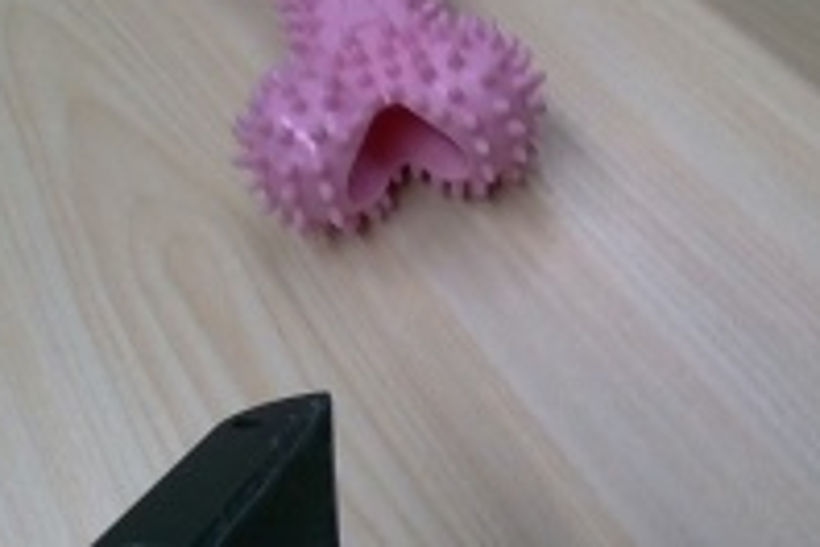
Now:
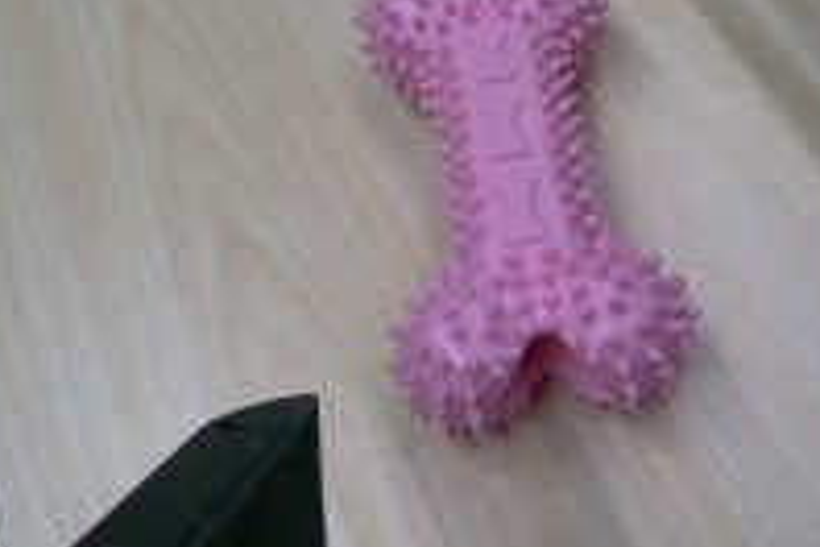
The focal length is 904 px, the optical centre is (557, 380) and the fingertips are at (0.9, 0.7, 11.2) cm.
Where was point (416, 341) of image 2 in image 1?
[257, 121]
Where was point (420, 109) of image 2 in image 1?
out of view
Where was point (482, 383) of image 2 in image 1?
[327, 151]
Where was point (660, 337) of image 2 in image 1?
[505, 90]
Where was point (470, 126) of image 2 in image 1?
out of view
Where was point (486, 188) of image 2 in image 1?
out of view
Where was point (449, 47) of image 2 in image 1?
out of view
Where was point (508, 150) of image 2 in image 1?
out of view
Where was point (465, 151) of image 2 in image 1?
out of view
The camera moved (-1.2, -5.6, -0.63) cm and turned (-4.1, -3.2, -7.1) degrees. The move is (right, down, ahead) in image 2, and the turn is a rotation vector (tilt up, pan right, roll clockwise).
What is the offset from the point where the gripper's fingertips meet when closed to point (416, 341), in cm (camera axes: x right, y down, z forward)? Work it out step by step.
Same point in image 1: (257, 121)
Lens distortion: small
With the camera's turn undone = (257, 121) rotated by (4.1, 3.2, 7.1) degrees = (344, 22)
Disparity in y = 22 - 341 = -319 px
Pixels from centre = 22 - 380 = -358 px
Depth = (focal length * move down - pixels from centre * move ahead) / disparity = (904 * (-5.6) - (-358) * (-0.63)) / (-319) = (-5062.4 - 225.54) / (-319) = -5287.94 / (-319) = 16.6 cm
Right of the camera = (x - centre x) * depth / focal length = (416 - 557) * 16.6 / 904 = -2.6 cm
Down from the camera = (y - centre y) * depth / focal length = (341 - 380) * 16.6 / 904 = -0.7 cm
Offset = (right, down, depth) - fingertips = (-2.6, -0.7, 16.6) - (0.9, 0.7, 11.2) = (-3.5, -1.4, 5.4) cm
Between the fingers? no
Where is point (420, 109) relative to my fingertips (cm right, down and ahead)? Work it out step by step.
Same point in image 1: out of view, so can't triangulate
Estimated depth ≈ 21.3 cm
Right of the camera = (x - centre x) * depth / focal length = (420 - 557) * 21.3 / 904 = -3.2 cm
Down from the camera = (y - centre y) * depth / focal length = (109 - 380) * 21.3 / 904 = -6.4 cm
Offset = (right, down, depth) - fingertips = (-3.2, -6.4, 21.3) - (0.9, 0.7, 11.2) = (-4.1, -7.1, 10.1) cm
Between the fingers? no
